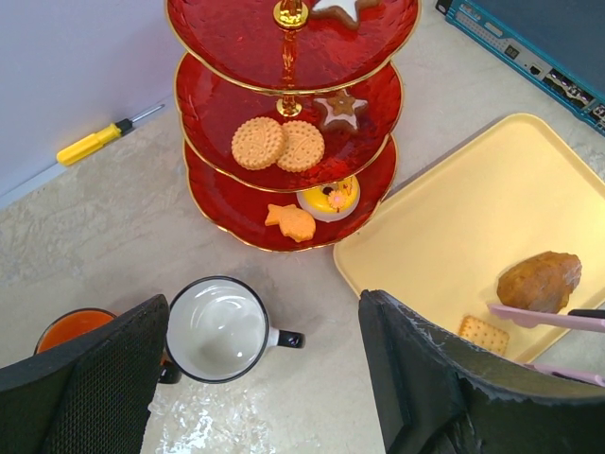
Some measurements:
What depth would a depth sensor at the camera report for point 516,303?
42.6 cm
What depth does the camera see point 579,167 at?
47.5 cm
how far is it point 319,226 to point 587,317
25.2 cm
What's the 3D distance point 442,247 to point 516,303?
9.2 cm
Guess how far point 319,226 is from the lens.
44.3 cm
